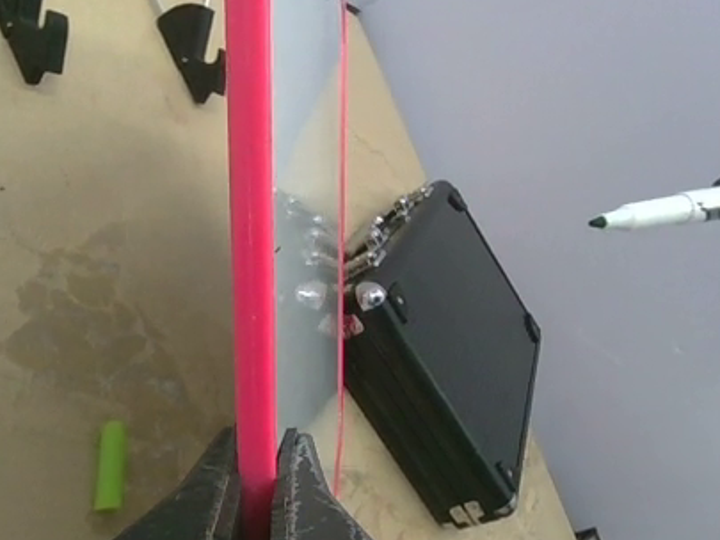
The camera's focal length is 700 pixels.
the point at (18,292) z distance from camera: 12.0 in.
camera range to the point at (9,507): 10.1 in.
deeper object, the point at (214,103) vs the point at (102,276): The point at (214,103).
